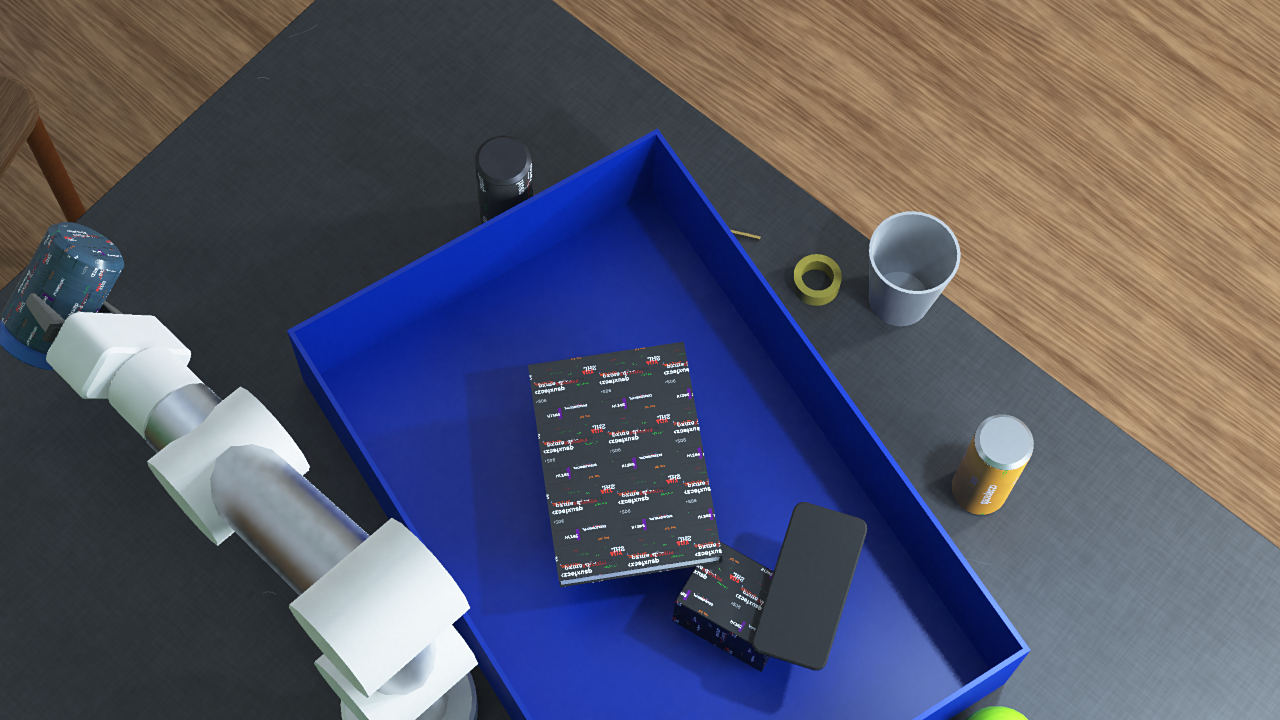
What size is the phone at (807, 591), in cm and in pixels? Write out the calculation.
Real span ≈ 14.1 cm
Opposite edges: (786, 661), (833, 511)
Span in pixels = √((833 − 786)² + (661 − 511)²) = 157 px
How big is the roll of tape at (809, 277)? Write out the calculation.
Real span ≈ 4.7 cm
Opposite edges: (793, 274), (839, 285)
Span in pixels = √((839 − 793)² + (285 − 274)²) = 47 px
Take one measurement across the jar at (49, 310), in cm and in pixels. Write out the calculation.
Real span ≈ 13.2 cm
Opposite edges: (21, 361), (95, 231)
Span in pixels = √((95 − 21)² + (361 − 231)²) = 150 px
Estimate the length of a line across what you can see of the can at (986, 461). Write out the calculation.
Real span ≈ 5.2 cm
Opposite edges: (966, 451), (1018, 477)
Span in pixels = √((1018 − 966)² + (477 − 451)²) = 58 px
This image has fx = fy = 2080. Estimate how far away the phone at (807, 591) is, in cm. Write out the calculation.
Depth = focal length × real span ÷ span in pixels = 2080 × 14.1 ÷ 157 = 186.8 cm
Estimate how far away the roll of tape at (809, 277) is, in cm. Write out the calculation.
Depth = focal length × real span ÷ span in pixels = 2080 × 4.7 ÷ 47 = 208.0 cm
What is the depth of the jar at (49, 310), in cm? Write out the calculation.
Depth = focal length × real span ÷ span in pixels = 2080 × 13.2 ÷ 150 = 183.0 cm
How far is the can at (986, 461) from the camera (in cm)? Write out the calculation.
Depth = focal length × real span ÷ span in pixels = 2080 × 5.2 ÷ 58 = 186.5 cm
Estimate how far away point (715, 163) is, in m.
2.109
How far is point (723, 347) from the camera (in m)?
2.028
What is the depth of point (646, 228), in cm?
207.6
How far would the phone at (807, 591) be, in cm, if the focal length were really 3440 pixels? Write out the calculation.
Depth = focal length × real span ÷ span in pixels = 3440 × 14.1 ÷ 157 = 308.9 cm
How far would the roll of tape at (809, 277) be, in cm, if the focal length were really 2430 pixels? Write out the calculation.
Depth = focal length × real span ÷ span in pixels = 2430 × 4.7 ÷ 47 = 243.0 cm
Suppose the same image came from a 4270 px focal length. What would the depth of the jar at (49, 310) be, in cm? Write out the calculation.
Depth = focal length × real span ÷ span in pixels = 4270 × 13.2 ÷ 150 = 375.8 cm
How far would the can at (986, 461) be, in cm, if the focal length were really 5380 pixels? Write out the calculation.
Depth = focal length × real span ÷ span in pixels = 5380 × 5.2 ÷ 58 = 482.3 cm
